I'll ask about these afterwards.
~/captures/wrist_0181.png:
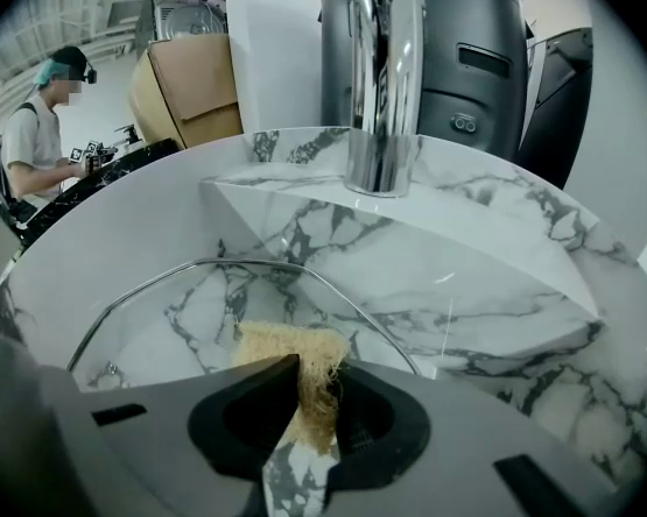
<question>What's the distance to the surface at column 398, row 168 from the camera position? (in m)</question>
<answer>Around 0.105 m</answer>
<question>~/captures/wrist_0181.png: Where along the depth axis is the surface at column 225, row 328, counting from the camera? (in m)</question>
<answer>Around 0.170 m</answer>
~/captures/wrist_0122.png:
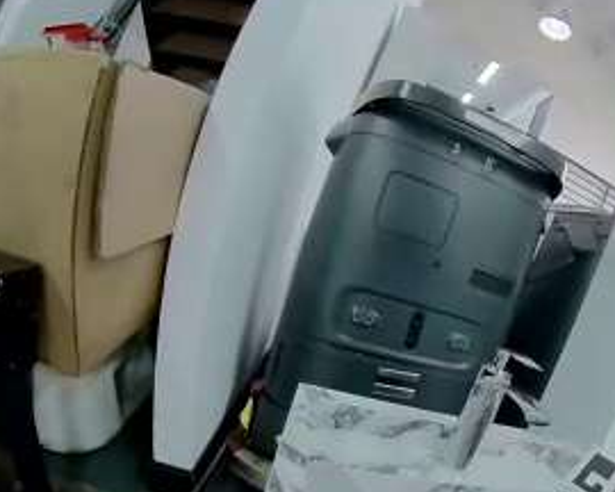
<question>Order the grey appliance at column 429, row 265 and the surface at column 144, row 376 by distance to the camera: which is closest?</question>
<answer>The grey appliance at column 429, row 265</answer>
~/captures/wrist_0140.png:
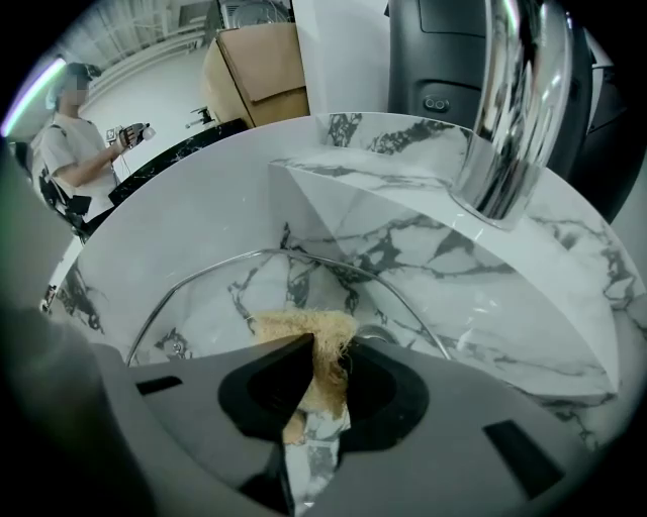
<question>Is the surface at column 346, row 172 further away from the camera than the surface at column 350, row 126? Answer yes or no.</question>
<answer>No</answer>
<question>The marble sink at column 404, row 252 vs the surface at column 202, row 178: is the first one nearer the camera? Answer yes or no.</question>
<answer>Yes</answer>
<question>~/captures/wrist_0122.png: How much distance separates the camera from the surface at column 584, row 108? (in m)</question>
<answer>Around 2.939 m</answer>
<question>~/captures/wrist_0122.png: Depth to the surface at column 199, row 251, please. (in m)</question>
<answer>Around 0.690 m</answer>
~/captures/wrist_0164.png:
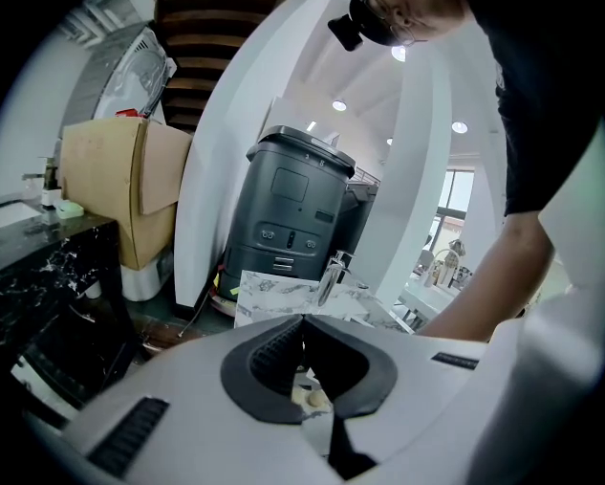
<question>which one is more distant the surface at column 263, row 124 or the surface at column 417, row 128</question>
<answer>The surface at column 263, row 124</answer>
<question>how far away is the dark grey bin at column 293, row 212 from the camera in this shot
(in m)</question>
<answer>Around 0.671 m</answer>
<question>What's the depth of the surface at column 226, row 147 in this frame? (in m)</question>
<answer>Around 0.553 m</answer>
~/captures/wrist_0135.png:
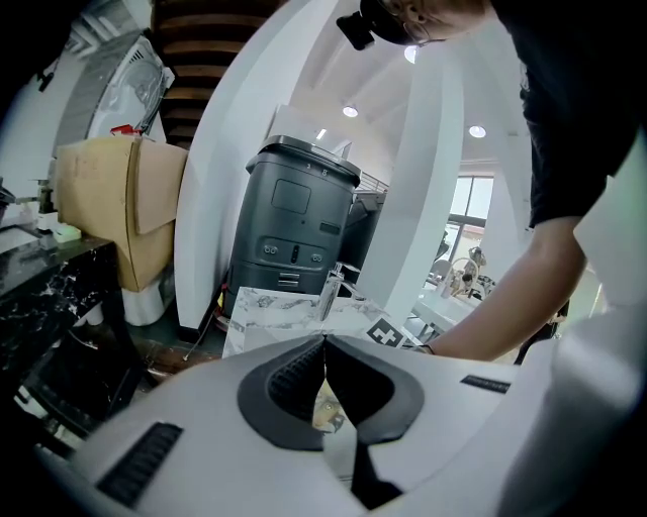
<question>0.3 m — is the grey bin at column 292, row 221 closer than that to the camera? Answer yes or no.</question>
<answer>No</answer>
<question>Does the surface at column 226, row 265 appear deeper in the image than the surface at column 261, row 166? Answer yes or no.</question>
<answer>Yes</answer>
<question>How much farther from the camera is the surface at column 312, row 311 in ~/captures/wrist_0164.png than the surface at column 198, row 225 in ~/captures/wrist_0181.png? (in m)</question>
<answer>0.165 m</answer>
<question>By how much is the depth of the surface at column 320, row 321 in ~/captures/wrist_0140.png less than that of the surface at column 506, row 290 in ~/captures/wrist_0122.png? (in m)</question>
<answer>0.596 m</answer>
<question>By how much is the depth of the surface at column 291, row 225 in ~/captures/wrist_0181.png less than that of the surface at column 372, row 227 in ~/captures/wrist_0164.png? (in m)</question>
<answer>0.535 m</answer>
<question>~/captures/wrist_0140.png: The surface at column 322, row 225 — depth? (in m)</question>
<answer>Around 0.147 m</answer>
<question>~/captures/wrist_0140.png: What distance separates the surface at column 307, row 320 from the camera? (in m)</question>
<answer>Around 0.110 m</answer>
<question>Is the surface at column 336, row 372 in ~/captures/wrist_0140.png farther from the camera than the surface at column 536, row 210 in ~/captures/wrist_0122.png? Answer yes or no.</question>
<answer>No</answer>
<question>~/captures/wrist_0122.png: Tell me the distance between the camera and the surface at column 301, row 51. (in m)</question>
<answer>Around 0.738 m</answer>
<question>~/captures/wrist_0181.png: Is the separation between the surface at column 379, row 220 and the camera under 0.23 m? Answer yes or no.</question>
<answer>Yes</answer>
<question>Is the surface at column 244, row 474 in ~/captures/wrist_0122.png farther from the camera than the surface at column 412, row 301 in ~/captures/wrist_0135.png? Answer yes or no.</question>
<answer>Yes</answer>
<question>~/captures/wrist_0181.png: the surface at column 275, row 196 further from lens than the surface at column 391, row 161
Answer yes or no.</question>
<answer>Yes</answer>
